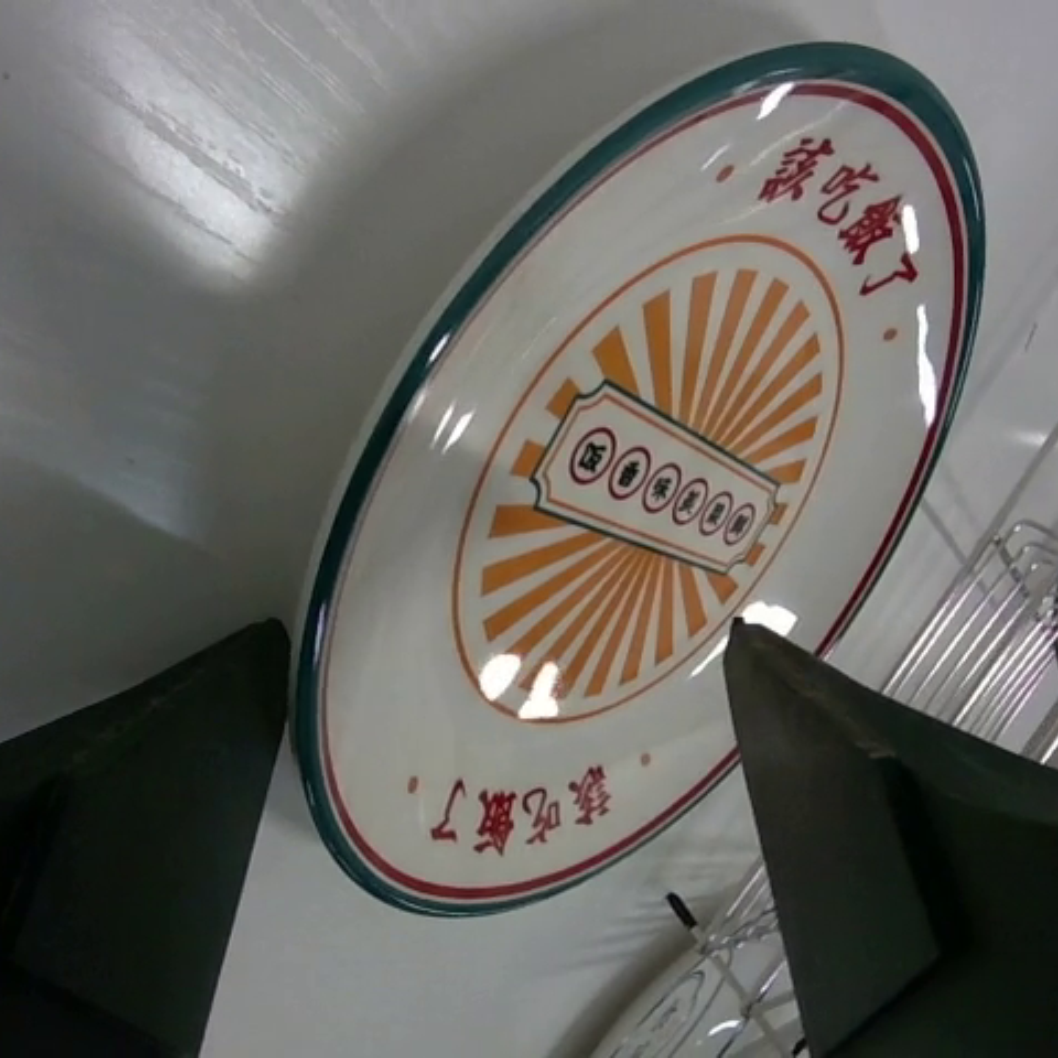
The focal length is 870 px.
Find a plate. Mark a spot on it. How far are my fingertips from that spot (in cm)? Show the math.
Where the fingertips would meet: pixel (500, 638), depth ≈ 14.9 cm
Plate: pixel (660, 424), depth ≈ 18.5 cm
Forward = object depth - fingertip depth = 18.5 - 14.9 = 3.6 cm
Right of the fingertips ≈ 3.3 cm
Down from the fingertips ≈ -4.1 cm
Distance = √(forward² + right² + down²) = √(3.6² + 3.3² + (-4.1)²) = 6.4 cm
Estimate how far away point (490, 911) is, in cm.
20.2
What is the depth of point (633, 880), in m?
0.314
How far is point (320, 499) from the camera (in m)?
0.141
